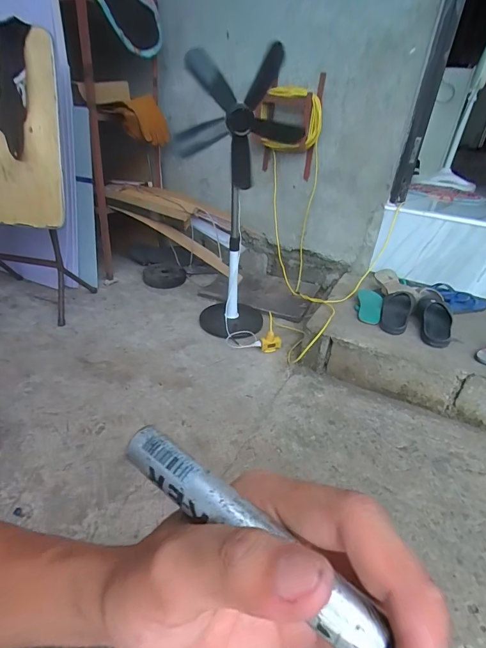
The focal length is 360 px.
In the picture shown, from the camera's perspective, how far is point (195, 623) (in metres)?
0.12

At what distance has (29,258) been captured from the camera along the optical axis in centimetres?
142.6

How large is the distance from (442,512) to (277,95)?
1.45 metres

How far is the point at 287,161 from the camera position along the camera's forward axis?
1.58m

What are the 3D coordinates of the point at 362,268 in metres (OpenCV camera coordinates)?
(0.540, -0.249, 1.627)

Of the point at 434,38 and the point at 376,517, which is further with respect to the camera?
the point at 434,38

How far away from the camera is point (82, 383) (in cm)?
115.0

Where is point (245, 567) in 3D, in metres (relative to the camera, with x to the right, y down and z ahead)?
(0.001, 0.064, 0.095)

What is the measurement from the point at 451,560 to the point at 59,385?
113.0 centimetres

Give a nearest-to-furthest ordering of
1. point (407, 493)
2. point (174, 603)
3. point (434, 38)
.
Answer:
1. point (174, 603)
2. point (407, 493)
3. point (434, 38)

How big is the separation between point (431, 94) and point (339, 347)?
0.98 m

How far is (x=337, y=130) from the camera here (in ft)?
4.79

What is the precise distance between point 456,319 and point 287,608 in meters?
1.44

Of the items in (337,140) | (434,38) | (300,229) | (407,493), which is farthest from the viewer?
(300,229)

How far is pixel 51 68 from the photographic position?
104.0cm

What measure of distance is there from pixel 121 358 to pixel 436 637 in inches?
50.03

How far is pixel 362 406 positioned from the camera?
115.7 cm

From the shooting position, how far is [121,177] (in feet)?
5.54

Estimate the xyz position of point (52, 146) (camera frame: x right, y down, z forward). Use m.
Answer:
(-0.575, -0.538, 1.091)

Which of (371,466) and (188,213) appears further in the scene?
(188,213)

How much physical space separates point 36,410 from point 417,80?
163.1 cm

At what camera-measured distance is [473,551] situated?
79.5 centimetres

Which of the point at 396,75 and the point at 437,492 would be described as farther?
the point at 396,75
